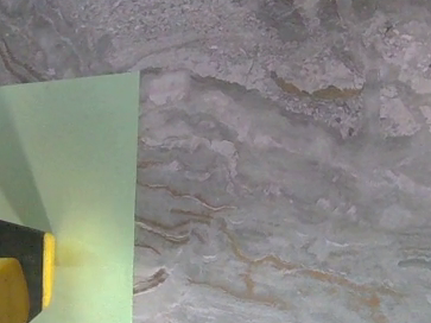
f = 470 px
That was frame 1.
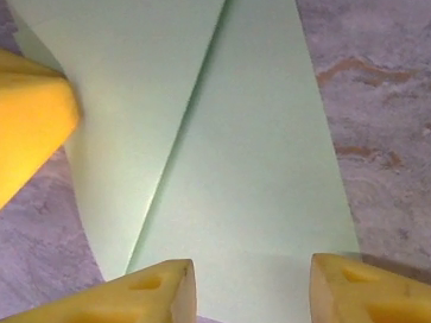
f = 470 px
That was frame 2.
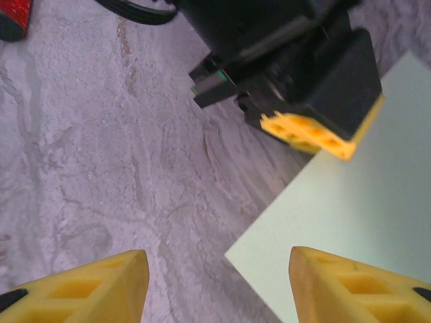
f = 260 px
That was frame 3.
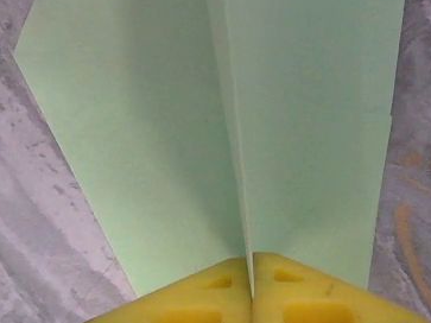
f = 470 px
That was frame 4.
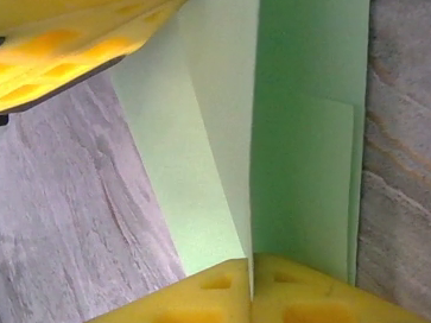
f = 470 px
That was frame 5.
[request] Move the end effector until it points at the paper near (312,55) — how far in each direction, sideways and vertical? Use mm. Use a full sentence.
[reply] The in-plane displacement between the gripper axis and the paper near (312,55) amounts to 11 millimetres right and 44 millimetres up.
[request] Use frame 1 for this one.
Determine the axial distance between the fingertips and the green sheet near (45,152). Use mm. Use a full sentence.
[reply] For the fingertips to be even with the green sheet near (45,152), the arm must advance 153 millimetres.
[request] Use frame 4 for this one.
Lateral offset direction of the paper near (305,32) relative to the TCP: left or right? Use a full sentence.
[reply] Horizontally, the paper near (305,32) is offset from the gripper to the right.
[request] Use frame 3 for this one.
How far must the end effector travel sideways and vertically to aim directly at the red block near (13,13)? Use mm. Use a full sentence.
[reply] Pointing the fingers straight at the red block near (13,13) calls for a shift of 207 millimetres left and 95 millimetres up.
